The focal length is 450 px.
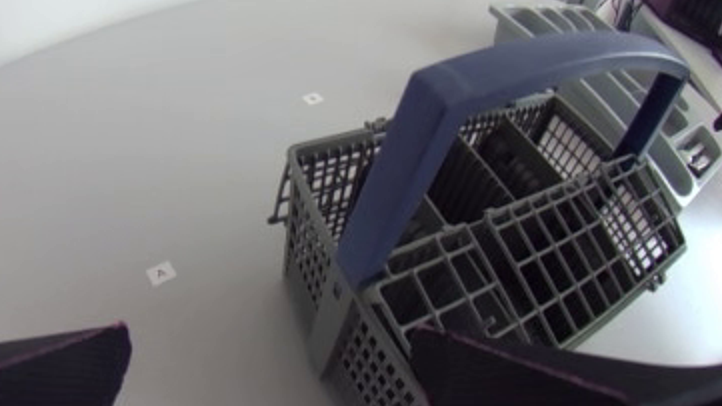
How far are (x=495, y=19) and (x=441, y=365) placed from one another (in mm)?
699

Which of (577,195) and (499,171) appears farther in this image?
(499,171)

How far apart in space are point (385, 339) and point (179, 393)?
0.145 meters

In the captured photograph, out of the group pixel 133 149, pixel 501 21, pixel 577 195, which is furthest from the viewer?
pixel 501 21

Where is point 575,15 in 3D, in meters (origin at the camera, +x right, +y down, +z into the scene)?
(0.370, -0.309, 0.654)

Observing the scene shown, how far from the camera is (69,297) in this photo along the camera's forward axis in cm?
25.9

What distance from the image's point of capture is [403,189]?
14.1 cm

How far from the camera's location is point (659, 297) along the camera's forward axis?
1.216 feet

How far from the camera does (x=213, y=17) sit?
52.7cm

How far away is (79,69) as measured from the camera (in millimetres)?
421

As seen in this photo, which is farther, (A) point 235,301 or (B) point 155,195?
(B) point 155,195

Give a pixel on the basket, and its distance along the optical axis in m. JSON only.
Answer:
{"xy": [511, 241], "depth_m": 0.228}

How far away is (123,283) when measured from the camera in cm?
27.6

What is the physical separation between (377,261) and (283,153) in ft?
0.773

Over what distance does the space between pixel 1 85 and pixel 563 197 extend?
1.829ft

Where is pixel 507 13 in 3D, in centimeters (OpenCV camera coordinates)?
(20.9, -25.7, 56.5)

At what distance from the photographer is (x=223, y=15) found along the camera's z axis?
0.533m

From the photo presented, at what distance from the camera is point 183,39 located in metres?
0.483
